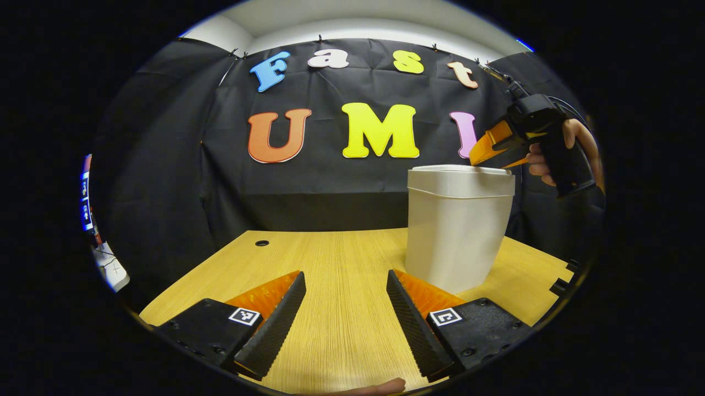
[request] Quick check: how far is the garbage bin at (456, 236) from the wooden bench at (341, 258)?
Options: 32 cm | 52 cm
[reply] 32 cm
[request] Check whether the distance from the camera to the wooden bench at (341, 258) is below 98 cm.
Options: Yes | No
[reply] Yes
[request] So how far away from us is pixel (253, 160) in this picture?
Options: 43 cm | 64 cm | 93 cm
[reply] 64 cm
[request] When you look at this photo, can you tell me which of the two, pixel (402, 239) or the garbage bin at (456, 236), is positioned farther away from the camera that took it?
Options: the garbage bin at (456, 236) | pixel (402, 239)
[reply] pixel (402, 239)
[request] Between pixel (345, 302) and pixel (216, 225), which is at greater depth?
Options: pixel (216, 225) | pixel (345, 302)
[reply] pixel (216, 225)
[request] camera to pixel (410, 209) longer than camera to pixel (226, 237)?
Options: No | Yes
[reply] No
